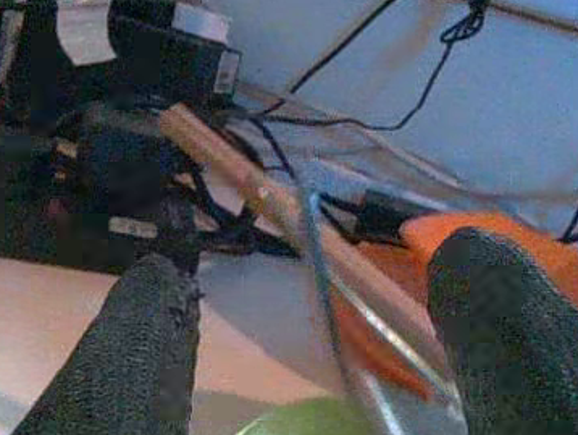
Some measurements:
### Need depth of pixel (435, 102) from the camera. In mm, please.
559 mm

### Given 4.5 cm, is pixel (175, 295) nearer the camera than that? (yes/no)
No

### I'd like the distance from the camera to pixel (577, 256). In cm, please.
41.2 cm

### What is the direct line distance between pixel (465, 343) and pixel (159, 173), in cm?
25.9 cm

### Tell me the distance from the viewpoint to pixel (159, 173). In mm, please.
327 mm

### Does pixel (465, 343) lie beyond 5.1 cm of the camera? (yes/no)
Yes

